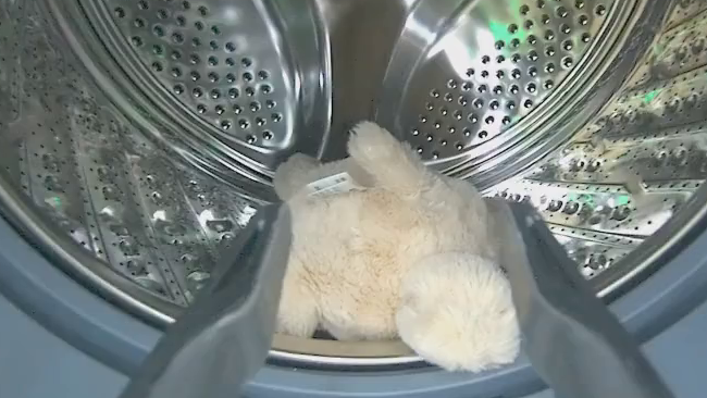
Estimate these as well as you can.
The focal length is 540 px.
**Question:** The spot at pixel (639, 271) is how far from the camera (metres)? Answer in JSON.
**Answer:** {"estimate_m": 0.225}

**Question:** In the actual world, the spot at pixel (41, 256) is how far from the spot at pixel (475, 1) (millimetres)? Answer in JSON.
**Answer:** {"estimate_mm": 392}

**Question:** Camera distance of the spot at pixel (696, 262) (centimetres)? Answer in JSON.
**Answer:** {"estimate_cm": 20.3}

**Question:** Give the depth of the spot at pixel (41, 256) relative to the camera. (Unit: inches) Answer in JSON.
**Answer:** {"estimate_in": 9.2}

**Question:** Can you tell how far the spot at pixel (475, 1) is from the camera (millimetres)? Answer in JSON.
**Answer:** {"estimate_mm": 471}

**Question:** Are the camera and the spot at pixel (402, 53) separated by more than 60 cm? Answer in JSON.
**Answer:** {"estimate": false}

